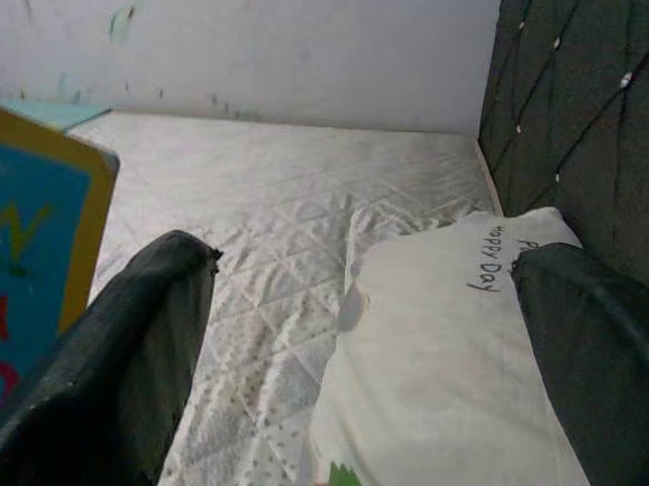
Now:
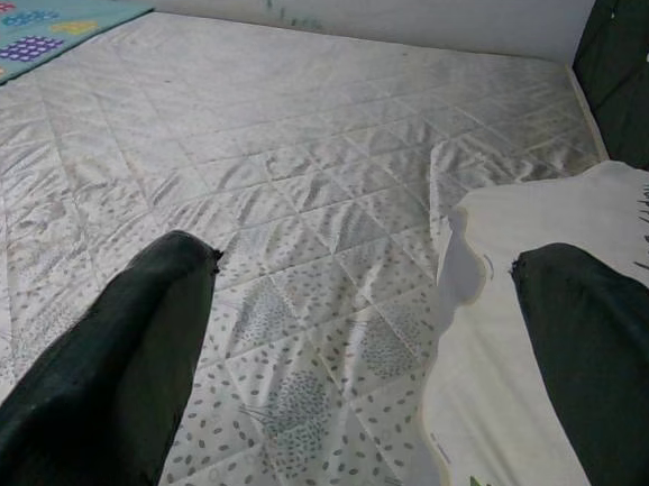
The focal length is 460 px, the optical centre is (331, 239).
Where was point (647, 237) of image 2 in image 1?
[482, 265]
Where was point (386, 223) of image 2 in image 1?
[305, 279]
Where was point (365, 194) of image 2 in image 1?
[289, 256]
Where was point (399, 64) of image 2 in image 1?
[328, 145]
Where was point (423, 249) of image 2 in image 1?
[336, 298]
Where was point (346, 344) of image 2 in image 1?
[262, 382]
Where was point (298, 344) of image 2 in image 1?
[218, 385]
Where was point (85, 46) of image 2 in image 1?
hidden
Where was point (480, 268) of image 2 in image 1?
[361, 303]
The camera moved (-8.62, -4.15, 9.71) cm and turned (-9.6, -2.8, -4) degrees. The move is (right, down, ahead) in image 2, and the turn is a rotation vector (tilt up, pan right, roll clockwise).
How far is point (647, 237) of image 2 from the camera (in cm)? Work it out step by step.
Match in image 1: (482, 265)
Lens distortion: small
Corrected for the turn = (482, 265) rotated by (9.6, 2.8, 4) degrees = (508, 199)
Parallax in x = 508 - 647 = -139 px
Pixels from centre = 508 - 331 = 177 px
Depth = (focal length * move right - pixels from centre * move ahead) / parallax = (460 * (-8.62) - 177 * 9.71) / (-139) = (-3965.2 - 1718.67) / (-139) = -5683.87 / (-139) = 40.9 cm
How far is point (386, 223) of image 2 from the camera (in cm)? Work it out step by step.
Match in image 1: (305, 279)
Lens distortion: small
Corrected for the turn = (305, 279) rotated by (9.6, 2.8, 4) degrees = (328, 201)
Parallax in x = 328 - 386 = -58 px
Pixels from centre = 328 - 331 = -3 px
Depth = (focal length * move right - pixels from centre * move ahead) / parallax = (460 * (-8.62) - (-3) * 9.71) / (-58) = (-3965.2 - (-29.13)) / (-58) = -3936.07 / (-58) = 67.9 cm
